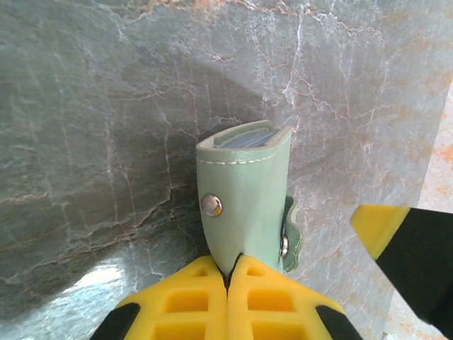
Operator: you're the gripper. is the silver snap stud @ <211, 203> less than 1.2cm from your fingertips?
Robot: no
